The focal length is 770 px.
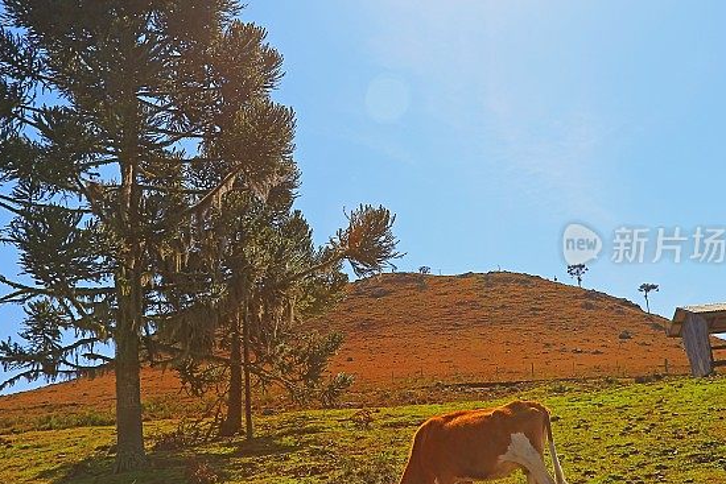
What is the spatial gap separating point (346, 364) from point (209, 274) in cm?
4717

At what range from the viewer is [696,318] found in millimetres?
31550

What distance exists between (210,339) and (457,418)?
11147mm

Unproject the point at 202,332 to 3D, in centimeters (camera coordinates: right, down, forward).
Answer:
(-427, 242, 2035)

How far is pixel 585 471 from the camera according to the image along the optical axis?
46.6ft

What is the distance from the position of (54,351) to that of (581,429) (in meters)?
13.4

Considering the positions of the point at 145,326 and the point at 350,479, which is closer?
the point at 350,479

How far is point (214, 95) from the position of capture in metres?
22.7

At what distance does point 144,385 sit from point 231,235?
147 ft

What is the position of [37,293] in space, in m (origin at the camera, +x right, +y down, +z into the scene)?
(-8.47, 1.34, 19.75)

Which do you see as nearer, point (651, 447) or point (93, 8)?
point (651, 447)

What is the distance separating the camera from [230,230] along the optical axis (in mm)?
21212

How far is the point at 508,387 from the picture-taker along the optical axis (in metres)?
40.7

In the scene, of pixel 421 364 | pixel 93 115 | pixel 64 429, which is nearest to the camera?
pixel 93 115

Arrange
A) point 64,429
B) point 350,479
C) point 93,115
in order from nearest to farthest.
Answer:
point 350,479 → point 93,115 → point 64,429

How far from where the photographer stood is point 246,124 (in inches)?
838

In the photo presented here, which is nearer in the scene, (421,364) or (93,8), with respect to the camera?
(93,8)

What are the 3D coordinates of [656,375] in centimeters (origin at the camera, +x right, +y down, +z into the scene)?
(1467, 668, 3942)

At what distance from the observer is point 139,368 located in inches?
820

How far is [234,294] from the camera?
2048 cm

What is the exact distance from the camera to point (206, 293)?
20.4 meters

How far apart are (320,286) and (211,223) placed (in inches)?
264

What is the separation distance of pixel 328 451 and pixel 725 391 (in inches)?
470
